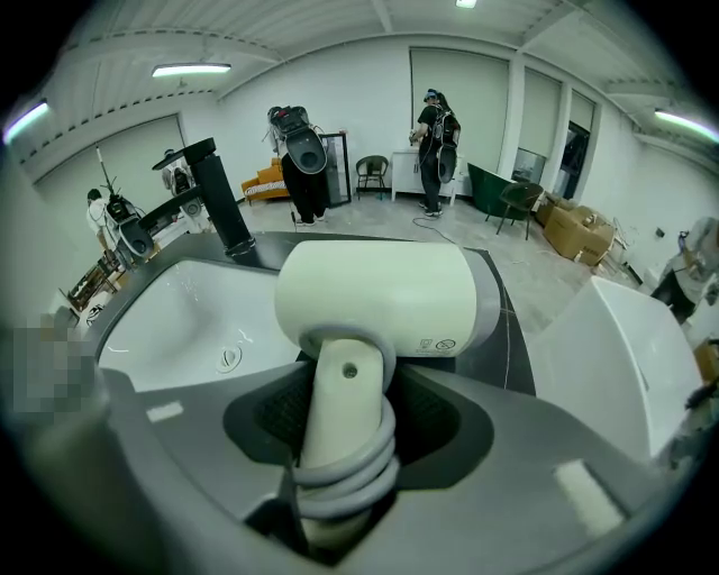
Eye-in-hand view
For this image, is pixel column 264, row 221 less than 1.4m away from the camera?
nope
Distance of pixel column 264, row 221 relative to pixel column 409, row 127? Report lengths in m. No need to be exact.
3.0
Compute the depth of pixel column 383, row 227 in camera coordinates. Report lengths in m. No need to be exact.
2.1
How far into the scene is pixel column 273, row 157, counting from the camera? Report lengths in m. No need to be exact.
3.2
